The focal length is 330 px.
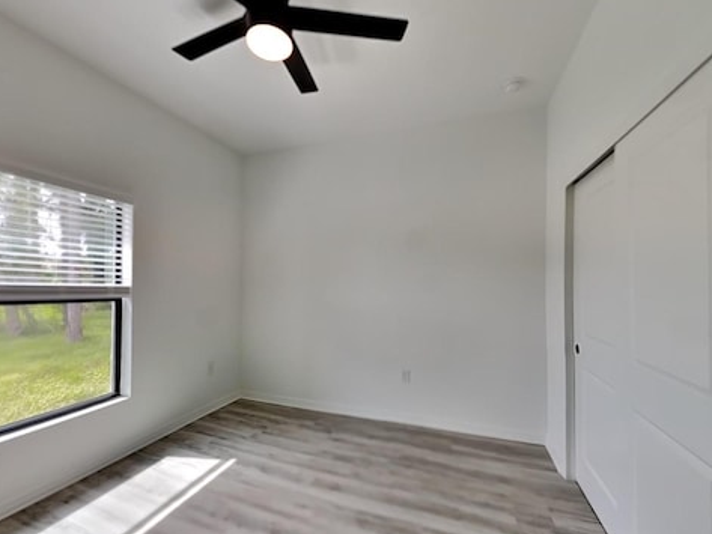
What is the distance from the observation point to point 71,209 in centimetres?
210

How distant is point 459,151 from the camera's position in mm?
2966

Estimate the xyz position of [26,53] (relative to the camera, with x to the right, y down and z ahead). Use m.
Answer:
(-1.91, -1.23, 1.90)

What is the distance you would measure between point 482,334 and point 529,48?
6.81ft

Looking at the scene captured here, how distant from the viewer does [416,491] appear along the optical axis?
6.62 ft

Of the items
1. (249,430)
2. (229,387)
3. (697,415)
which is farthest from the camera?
(229,387)

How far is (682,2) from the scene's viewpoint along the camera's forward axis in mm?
1104

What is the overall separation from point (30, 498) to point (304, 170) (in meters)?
3.17

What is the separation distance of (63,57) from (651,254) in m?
3.33

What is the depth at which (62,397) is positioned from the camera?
210 cm

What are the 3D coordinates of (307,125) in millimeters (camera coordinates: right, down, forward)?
(-447, -1292, 3043)

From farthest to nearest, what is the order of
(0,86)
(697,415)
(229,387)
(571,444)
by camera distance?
(229,387)
(571,444)
(0,86)
(697,415)

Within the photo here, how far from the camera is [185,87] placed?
8.04ft

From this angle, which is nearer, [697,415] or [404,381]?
[697,415]

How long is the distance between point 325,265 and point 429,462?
1.96 metres

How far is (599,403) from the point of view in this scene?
177 cm

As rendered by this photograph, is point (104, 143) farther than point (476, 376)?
No

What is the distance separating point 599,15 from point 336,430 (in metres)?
3.25

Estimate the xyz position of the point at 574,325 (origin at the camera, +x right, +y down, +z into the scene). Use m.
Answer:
(1.42, 0.39, 2.14)

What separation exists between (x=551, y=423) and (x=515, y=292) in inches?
40.1

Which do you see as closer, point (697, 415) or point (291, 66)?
point (697, 415)

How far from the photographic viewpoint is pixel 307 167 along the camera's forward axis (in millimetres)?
3458

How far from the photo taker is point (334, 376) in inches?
128
